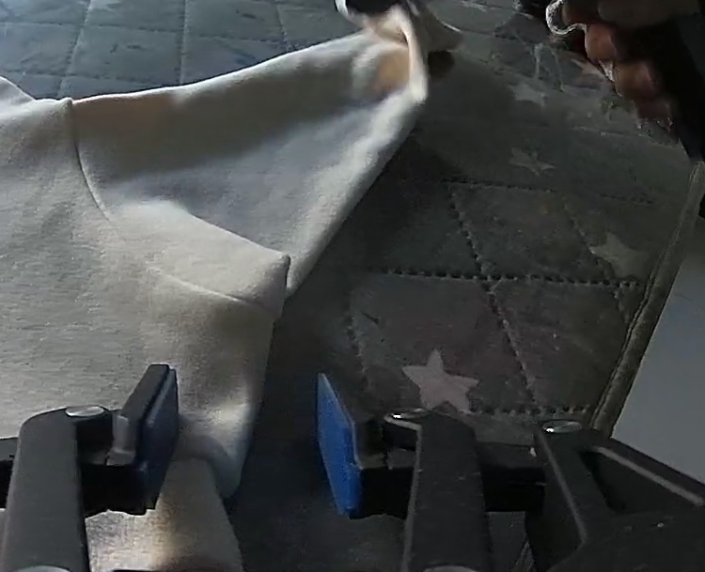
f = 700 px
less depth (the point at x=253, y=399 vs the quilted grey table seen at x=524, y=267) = The point at x=253, y=399.
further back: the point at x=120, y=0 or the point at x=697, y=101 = The point at x=120, y=0.
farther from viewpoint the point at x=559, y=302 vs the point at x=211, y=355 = The point at x=559, y=302.
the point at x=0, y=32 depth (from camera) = 29.7cm.
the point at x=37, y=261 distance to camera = 18.9cm.
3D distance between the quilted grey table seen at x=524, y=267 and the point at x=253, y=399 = 12.2cm.
